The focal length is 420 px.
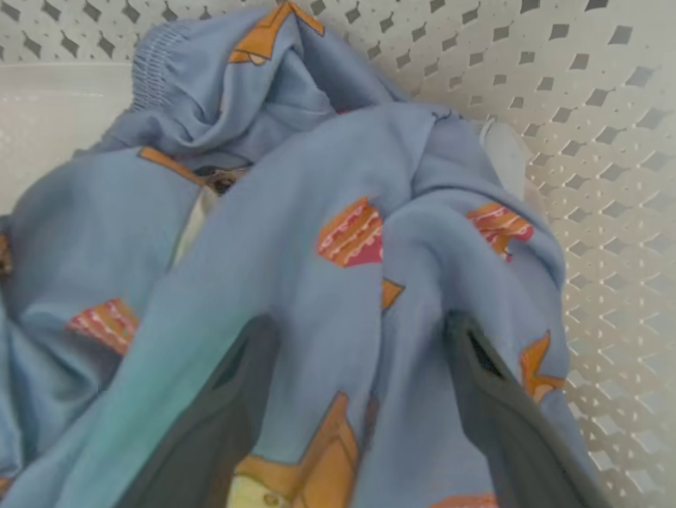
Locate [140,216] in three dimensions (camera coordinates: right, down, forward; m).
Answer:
(-0.047, -0.009, 0.105)

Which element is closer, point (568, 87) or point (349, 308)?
point (349, 308)

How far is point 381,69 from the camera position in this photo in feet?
0.508

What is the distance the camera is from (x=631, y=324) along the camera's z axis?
0.399 feet

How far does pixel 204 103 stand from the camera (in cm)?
12.5

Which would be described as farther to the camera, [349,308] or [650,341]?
[650,341]

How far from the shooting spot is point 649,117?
0.367 ft

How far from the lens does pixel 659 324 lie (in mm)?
115

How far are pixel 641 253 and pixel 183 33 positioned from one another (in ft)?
0.508

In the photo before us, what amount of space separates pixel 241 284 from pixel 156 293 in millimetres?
17

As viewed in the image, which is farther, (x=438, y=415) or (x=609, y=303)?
(x=609, y=303)

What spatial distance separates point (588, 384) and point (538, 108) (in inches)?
3.67

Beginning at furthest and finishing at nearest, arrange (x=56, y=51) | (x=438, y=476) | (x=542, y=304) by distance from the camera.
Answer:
(x=56, y=51), (x=542, y=304), (x=438, y=476)

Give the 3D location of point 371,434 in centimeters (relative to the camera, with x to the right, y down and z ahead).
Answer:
(0.7, 3.6, 8.6)

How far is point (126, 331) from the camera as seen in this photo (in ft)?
0.327

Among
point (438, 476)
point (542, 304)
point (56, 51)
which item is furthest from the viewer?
point (56, 51)

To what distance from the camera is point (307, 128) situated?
0.399 ft

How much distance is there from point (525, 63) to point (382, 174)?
0.250ft

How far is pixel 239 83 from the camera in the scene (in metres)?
0.126

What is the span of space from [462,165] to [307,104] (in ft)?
0.157

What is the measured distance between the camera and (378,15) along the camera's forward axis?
0.137m

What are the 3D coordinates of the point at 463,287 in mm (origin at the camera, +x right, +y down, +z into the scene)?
(28, 8, 94)

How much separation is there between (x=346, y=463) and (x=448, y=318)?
0.120 feet
